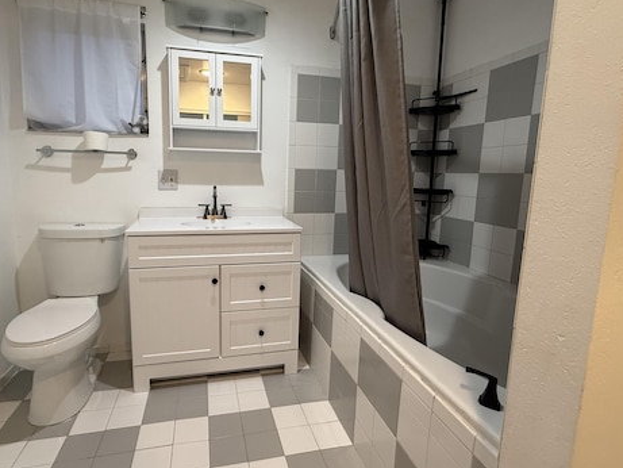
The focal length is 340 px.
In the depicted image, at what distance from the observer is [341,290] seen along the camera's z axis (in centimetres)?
164

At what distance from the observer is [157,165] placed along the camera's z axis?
6.01 feet

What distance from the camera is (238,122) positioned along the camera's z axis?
1.85m

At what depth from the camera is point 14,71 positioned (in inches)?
61.2

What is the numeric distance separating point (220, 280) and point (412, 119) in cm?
165

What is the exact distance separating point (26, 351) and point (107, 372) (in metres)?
0.60

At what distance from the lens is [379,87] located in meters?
1.25

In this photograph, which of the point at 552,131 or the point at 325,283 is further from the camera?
the point at 325,283

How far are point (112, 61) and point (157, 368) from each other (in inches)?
63.4

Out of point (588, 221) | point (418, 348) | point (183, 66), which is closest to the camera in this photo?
point (588, 221)

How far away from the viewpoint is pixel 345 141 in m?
1.60

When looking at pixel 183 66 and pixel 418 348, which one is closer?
pixel 418 348

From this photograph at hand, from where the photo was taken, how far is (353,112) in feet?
5.00

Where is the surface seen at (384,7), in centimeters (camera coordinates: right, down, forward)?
(26, -84, 124)

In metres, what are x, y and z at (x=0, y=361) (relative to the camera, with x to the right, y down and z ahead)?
(-1.56, 0.64, 1.55)

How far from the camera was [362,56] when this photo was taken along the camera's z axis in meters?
1.34

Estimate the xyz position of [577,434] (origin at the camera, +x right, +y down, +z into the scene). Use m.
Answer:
(0.36, 0.27, 0.50)

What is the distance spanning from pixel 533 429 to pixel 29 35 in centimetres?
238

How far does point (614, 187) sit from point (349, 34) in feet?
4.46

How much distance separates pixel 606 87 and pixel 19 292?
2.41 meters

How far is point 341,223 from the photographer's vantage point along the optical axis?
224cm

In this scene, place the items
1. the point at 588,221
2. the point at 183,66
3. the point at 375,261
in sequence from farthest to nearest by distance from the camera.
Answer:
1. the point at 183,66
2. the point at 375,261
3. the point at 588,221

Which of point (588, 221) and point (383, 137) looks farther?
point (383, 137)
